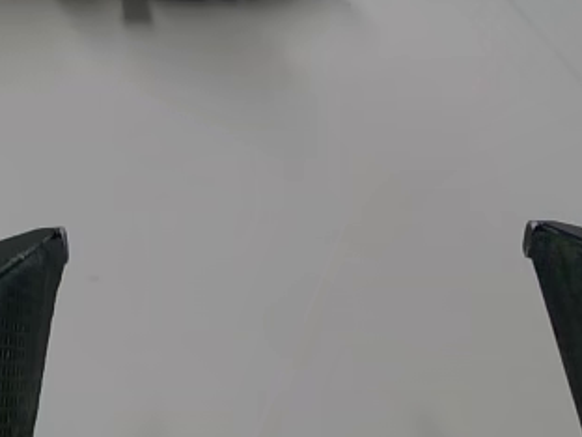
(1) Tell me how far into the scene point x=10, y=389 sits, measured from the camera.
Solution: 3.1 inches
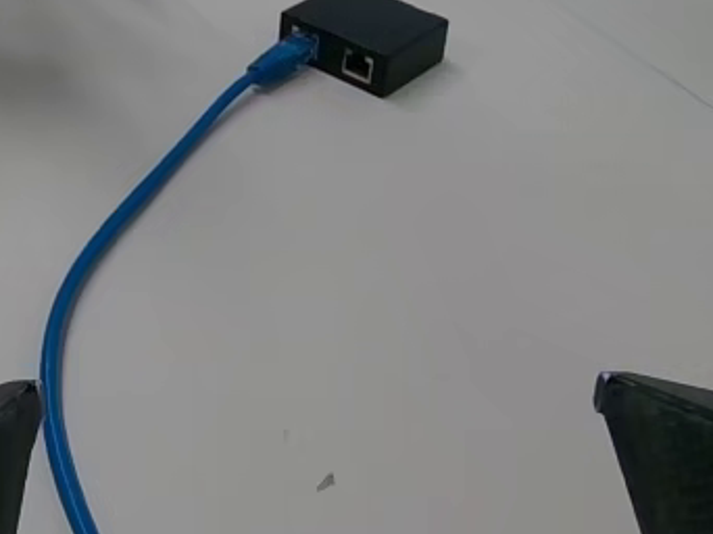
(2) Tell me how far into the scene point x=136, y=424 sits, measured from the camera.
Solution: 8.1 inches
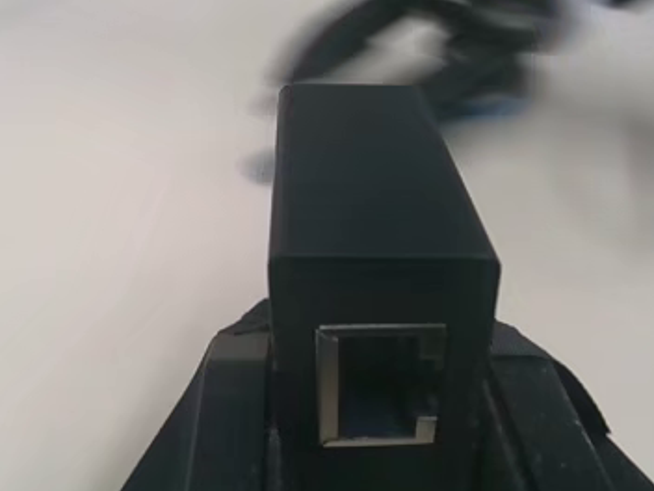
(3) Tell me how far into the scene point x=454, y=250 sits, measured from the camera.
Solution: 2.6 inches
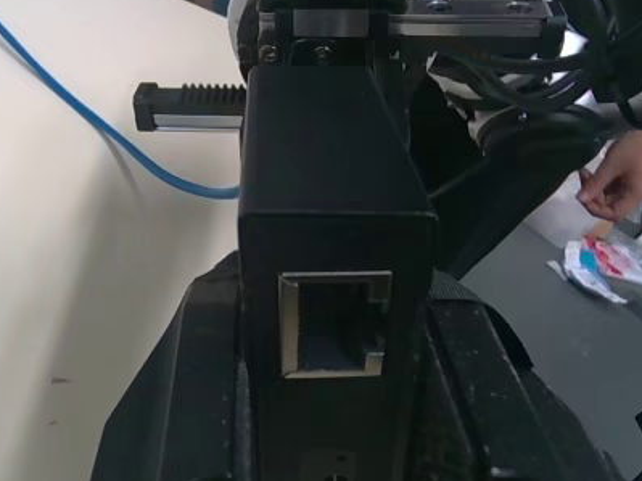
(4) Tell me how far into the scene point x=144, y=285 sits, measured from the camera.
Solution: 10.8 inches
